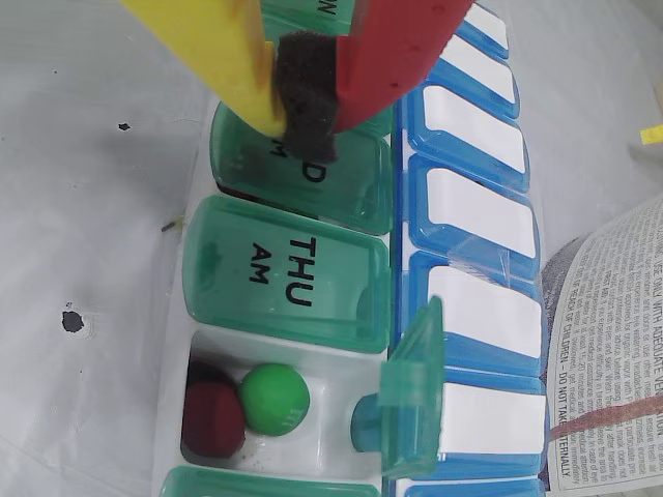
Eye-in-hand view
Question: From this vantage point, how far off is pixel x=27, y=283 (millimetres)? Format: JSON
Answer: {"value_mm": 113}

